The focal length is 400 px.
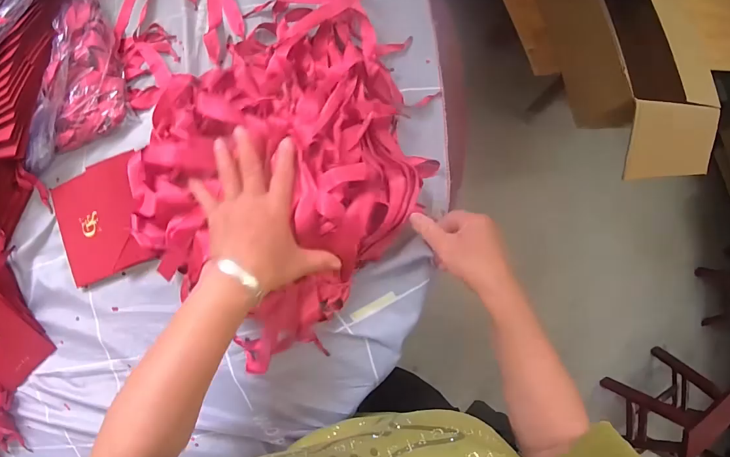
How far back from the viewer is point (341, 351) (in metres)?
0.460

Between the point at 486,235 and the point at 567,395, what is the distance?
19.4 cm

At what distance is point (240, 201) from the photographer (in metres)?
0.372

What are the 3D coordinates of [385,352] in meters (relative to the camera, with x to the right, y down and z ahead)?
(0.026, 0.146, 0.463)

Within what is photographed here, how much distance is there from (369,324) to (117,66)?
467 mm

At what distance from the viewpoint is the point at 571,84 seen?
0.879 metres

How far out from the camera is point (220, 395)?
43.2 centimetres

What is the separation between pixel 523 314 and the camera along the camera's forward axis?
14.80 inches

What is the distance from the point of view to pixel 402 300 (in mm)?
463

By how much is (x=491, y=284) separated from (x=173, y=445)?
330 millimetres

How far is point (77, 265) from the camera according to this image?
1.373 ft

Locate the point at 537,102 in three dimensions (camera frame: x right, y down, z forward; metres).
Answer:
(0.661, -0.471, 1.378)

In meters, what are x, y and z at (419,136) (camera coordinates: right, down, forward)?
(0.068, -0.113, 0.484)

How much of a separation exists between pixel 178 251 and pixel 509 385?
37.3 centimetres

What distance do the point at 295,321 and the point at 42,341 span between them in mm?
372

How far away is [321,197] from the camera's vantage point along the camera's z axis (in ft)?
1.267

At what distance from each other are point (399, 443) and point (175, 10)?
584 mm

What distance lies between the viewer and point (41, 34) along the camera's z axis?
14.66 inches
